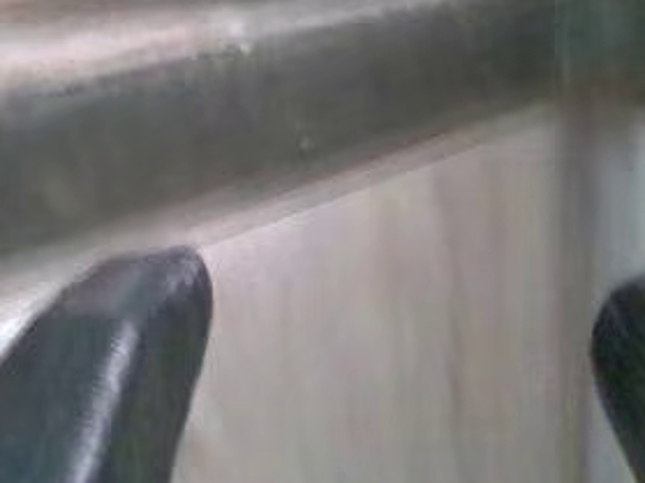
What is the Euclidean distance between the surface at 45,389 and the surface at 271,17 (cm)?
43.0 centimetres.
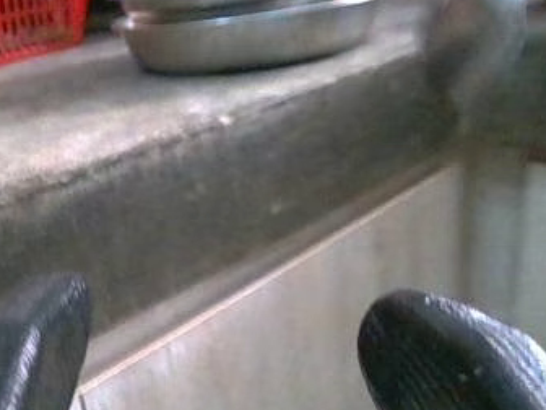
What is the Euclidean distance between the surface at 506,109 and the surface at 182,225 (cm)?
25.6 centimetres.
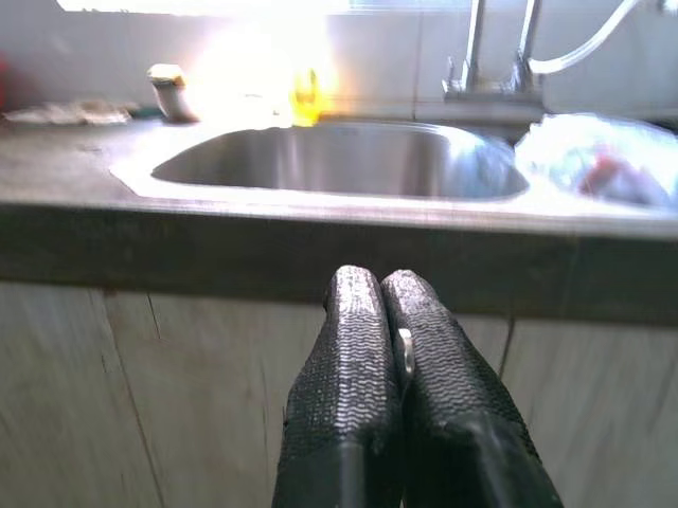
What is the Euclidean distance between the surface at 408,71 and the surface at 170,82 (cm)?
43.1 centimetres.
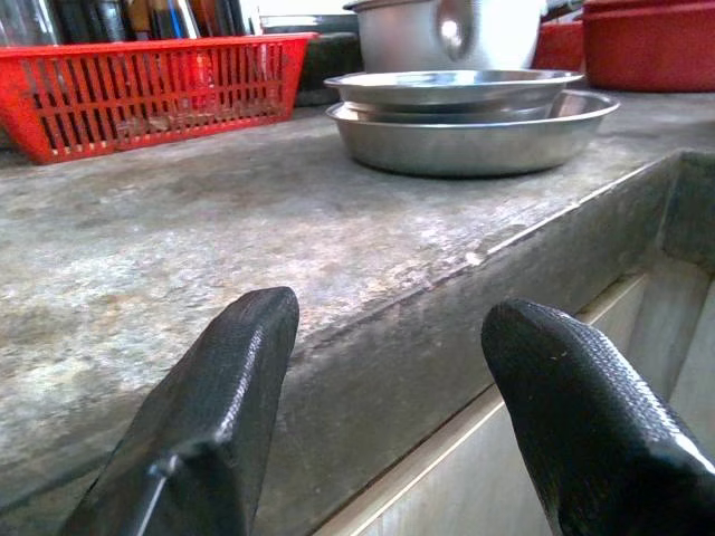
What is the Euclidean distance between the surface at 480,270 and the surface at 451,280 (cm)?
1.7 centimetres.
